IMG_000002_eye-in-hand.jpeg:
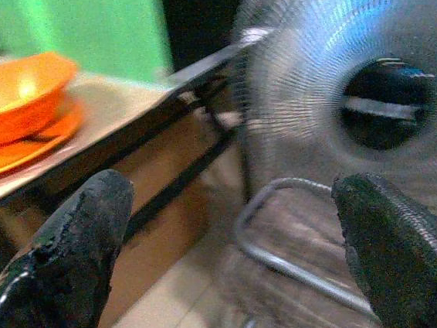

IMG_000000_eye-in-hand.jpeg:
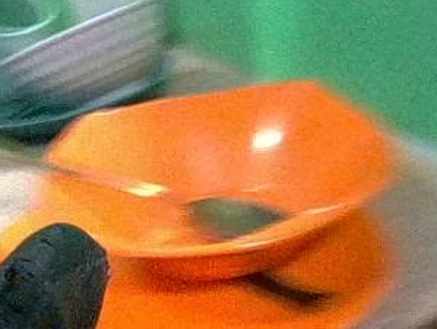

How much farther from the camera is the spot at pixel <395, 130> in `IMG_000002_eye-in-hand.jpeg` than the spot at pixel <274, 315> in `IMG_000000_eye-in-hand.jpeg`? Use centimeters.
6.8
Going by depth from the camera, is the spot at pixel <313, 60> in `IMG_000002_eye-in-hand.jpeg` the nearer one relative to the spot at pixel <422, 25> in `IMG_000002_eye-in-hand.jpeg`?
no
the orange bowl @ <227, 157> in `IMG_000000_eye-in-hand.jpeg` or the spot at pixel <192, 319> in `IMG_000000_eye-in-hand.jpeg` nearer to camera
spot at pixel <192, 319> in `IMG_000000_eye-in-hand.jpeg`
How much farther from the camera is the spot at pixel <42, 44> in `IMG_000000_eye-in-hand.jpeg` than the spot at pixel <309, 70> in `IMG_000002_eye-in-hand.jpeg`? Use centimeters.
6.2
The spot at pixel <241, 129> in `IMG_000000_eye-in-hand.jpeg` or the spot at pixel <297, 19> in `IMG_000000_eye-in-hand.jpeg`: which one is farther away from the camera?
spot at pixel <297, 19> in `IMG_000000_eye-in-hand.jpeg`
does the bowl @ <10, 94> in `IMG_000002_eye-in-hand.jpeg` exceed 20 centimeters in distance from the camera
yes
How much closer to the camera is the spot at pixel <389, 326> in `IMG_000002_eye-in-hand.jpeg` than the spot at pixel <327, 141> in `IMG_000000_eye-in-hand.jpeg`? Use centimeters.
25.8
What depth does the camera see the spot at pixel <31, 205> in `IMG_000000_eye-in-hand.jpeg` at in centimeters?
39.0
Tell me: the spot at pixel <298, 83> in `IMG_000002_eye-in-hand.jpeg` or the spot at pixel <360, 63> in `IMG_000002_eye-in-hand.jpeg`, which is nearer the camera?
spot at pixel <360, 63> in `IMG_000002_eye-in-hand.jpeg`
